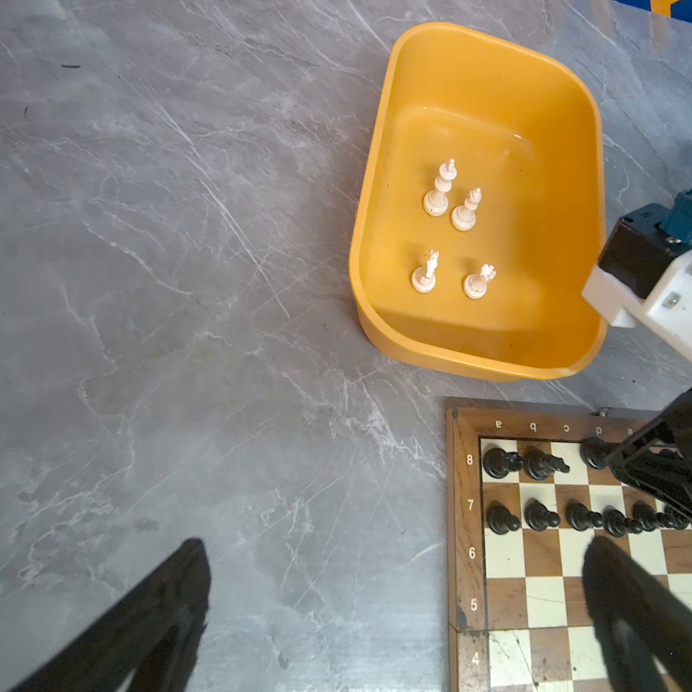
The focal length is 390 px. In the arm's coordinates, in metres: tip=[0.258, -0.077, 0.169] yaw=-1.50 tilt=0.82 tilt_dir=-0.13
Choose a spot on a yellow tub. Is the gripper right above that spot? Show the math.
Yellow tub: at (488, 66)
Spot straight below the gripper: (340, 516)
Error right in the image ~ 0.100 m
Error up in the image ~ 0.311 m
Image right, in the arm's axes = (cos(yaw), sin(yaw)) = (cos(-1.50), sin(-1.50)) = (0.071, -0.997)
Image up, in the arm's axes = (-sin(yaw), cos(yaw)) = (0.997, 0.071)
Move = error right * image right + error up * image up = 0.100 * (0.071, -0.997) + 0.311 * (0.997, 0.071) = (0.317, -0.078) m
Goal = tip + move = (0.258, -0.077) + (0.317, -0.078) = (0.575, -0.155) m
Length of the move = sqrt(0.317**2 + (-0.078)**2) = 0.326 m
Lined up (within 0.02 m)? 0.326 >= 0.02, so no
